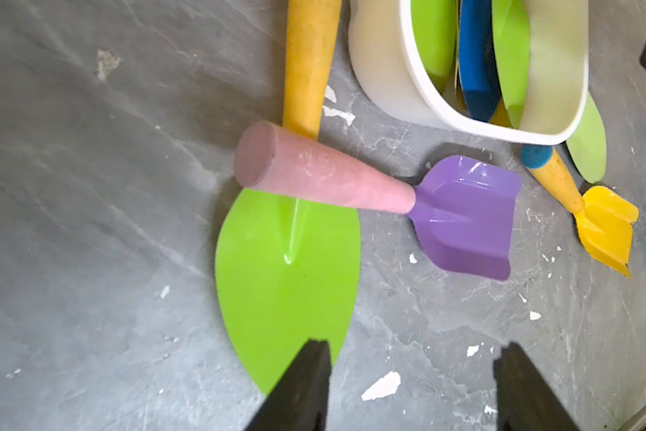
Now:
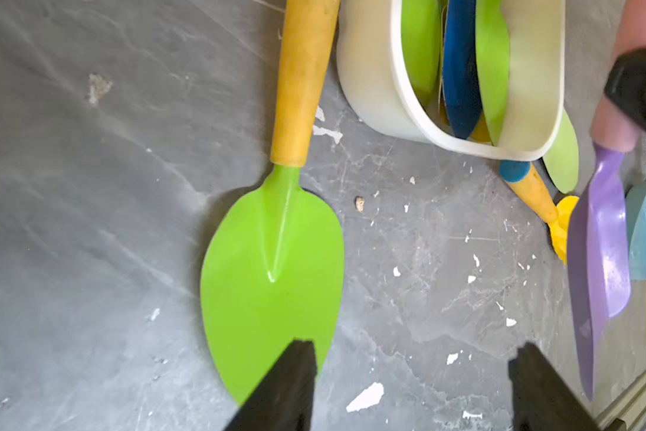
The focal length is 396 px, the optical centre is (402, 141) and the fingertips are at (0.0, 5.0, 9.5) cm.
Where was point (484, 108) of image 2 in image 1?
[503, 93]
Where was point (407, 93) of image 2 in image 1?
[419, 73]
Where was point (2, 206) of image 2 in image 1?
[12, 178]
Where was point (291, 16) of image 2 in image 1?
out of view
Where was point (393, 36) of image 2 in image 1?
[403, 14]
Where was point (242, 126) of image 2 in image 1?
[251, 105]
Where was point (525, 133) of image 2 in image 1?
[547, 116]
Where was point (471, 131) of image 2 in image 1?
[490, 116]
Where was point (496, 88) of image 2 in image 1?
[516, 71]
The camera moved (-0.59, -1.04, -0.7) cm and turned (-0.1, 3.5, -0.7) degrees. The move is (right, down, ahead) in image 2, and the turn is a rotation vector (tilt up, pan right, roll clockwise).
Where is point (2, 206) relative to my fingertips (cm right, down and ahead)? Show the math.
Same point in image 1: (12, 178)
Lens distortion: small
Without the rotation = (12, 178) rotated by (0.1, -3.5, 0.7) degrees = (-39, 174)
Disparity in x = -39 - 2 = -41 px
Pixels from centre = -39 - 402 = -441 px
Depth = (focal length × move right - pixels from centre × move ahead) / disparity = (396 × (-0.59) - (-441) × (-0.7)) / (-41) = (-233.64 - 308.7) / (-41) = -542.34 / (-41) = 13.2 cm
Right of the camera = (x - centre x) × depth / focal length = (2 - 402) × 13.2 / 396 = -13.3 cm
Down from the camera = (y - centre y) × depth / focal length = (206 - 141) × 13.2 / 396 = 2.2 cm
Offset = (right, down, depth) - fingertips = (-13.3, 2.2, 13.2) - (0.0, 5.0, 9.5) = (-13.3, -2.8, 3.7) cm
Between the fingers? no
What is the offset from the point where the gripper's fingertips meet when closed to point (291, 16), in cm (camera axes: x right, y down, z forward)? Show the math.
Same point in image 1: out of view, so can't triangulate
Estimated depth ≈ 18.3 cm
Right of the camera ≈ -5.2 cm
Down from the camera ≈ -5.4 cm
Offset = (right, down, depth) - fingertips = (-5.2, -5.4, 18.3) - (0.0, 5.0, 9.5) = (-5.2, -10.4, 8.8) cm
Between the fingers? no
